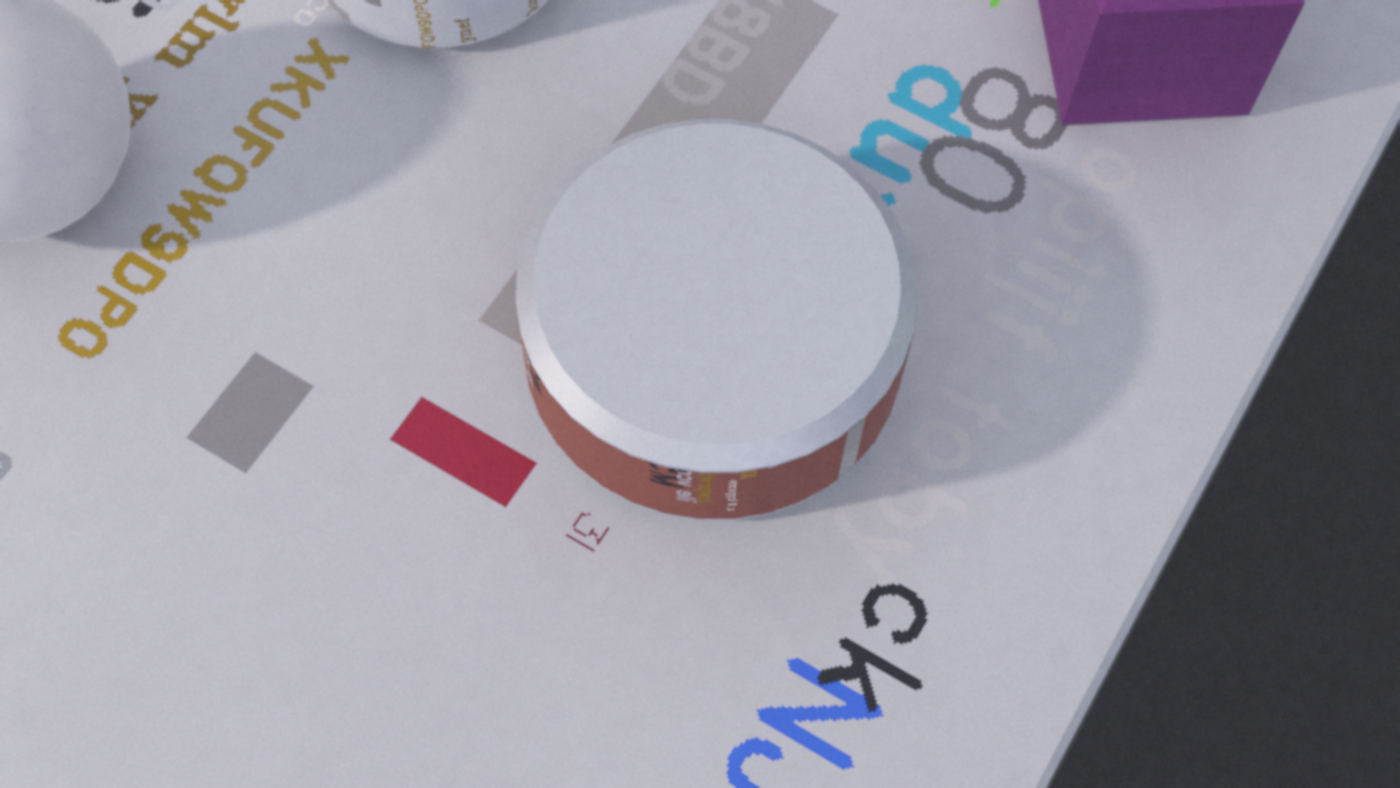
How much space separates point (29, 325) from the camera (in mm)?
418

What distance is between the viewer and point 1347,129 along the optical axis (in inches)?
17.61

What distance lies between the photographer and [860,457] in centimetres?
40.1

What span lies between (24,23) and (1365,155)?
0.309m

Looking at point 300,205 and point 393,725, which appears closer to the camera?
point 393,725

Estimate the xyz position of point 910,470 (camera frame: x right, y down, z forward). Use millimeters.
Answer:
(46, 17, 406)

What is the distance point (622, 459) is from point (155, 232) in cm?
13.2

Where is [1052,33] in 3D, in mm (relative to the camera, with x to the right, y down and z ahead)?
(86, -88, 448)

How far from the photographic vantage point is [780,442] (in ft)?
1.218

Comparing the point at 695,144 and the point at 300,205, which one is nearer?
the point at 695,144

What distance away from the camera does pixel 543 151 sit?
1.445 feet

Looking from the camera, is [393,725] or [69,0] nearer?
[393,725]

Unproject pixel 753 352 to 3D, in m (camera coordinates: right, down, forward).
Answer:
(0.011, -0.009, 0.379)

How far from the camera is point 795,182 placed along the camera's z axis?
0.397 m

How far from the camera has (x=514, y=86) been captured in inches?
17.66

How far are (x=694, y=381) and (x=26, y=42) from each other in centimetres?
15.8

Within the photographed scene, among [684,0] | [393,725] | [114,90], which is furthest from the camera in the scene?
[684,0]

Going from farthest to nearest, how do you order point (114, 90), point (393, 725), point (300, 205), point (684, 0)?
point (684, 0) > point (300, 205) > point (114, 90) > point (393, 725)

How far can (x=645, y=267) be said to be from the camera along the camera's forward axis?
38.7 centimetres

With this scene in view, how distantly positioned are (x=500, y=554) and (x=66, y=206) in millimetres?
122

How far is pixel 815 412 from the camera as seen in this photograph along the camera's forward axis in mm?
373

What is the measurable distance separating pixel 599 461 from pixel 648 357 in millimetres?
25

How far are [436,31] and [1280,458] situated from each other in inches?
33.82
